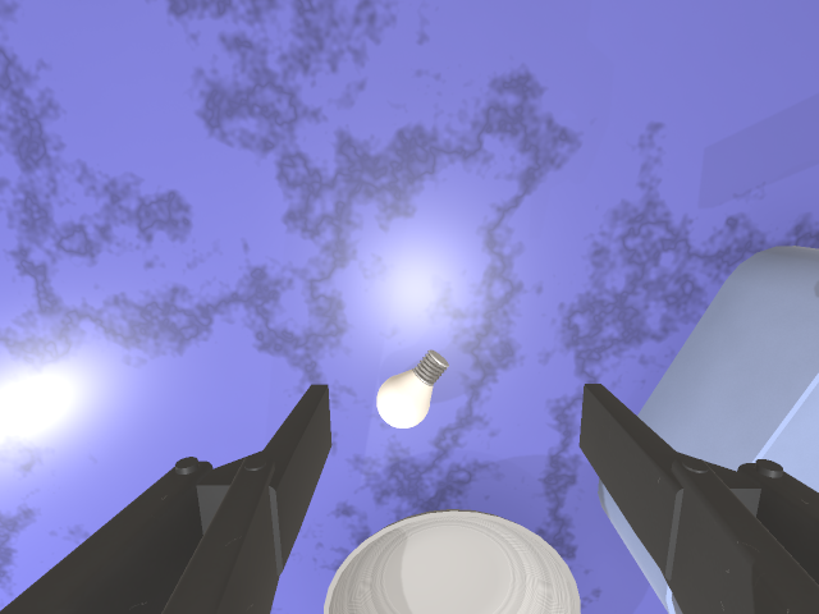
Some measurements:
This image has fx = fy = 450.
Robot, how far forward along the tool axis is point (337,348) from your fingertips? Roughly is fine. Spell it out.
ninety-nine millimetres

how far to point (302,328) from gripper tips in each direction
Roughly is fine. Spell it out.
left seventy-six millimetres; up two millimetres; forward ninety-eight millimetres

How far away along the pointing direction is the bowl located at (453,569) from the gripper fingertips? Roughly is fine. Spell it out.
one hundred millimetres

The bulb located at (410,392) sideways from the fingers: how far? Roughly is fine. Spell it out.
left seventeen millimetres

